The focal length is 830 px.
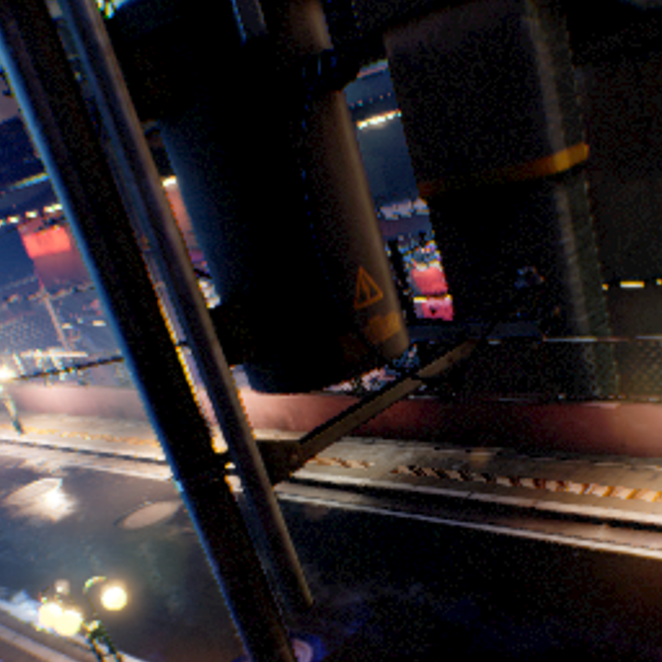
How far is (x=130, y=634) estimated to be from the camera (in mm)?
13805

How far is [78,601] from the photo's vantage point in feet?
51.4

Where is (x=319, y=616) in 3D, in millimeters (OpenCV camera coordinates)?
(-182, 4547, 12559)

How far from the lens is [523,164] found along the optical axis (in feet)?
51.5

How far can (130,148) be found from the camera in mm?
3158

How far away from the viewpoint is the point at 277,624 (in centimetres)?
360

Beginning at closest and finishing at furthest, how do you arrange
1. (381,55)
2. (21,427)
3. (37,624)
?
(37,624) < (381,55) < (21,427)

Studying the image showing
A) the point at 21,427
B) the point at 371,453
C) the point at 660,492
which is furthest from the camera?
the point at 21,427

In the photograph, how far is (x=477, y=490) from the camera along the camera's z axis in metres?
14.8

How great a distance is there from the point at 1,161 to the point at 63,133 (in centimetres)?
3780

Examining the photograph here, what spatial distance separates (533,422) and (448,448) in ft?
7.29

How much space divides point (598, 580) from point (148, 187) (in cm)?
1011

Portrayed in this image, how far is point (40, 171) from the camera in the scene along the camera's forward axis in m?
36.3

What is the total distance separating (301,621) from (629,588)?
5.08 meters

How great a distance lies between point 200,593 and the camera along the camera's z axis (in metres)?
14.5

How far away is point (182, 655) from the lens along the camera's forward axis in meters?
12.7

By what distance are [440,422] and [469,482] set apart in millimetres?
2197

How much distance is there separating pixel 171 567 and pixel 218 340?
13.6m

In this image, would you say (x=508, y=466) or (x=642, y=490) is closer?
(x=642, y=490)

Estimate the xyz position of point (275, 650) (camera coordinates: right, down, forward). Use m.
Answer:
(-0.25, 1.45, 3.58)

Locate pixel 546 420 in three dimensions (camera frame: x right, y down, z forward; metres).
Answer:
(4.08, 1.73, 15.20)

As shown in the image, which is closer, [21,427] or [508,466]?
[508,466]

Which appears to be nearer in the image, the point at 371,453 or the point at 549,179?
the point at 549,179
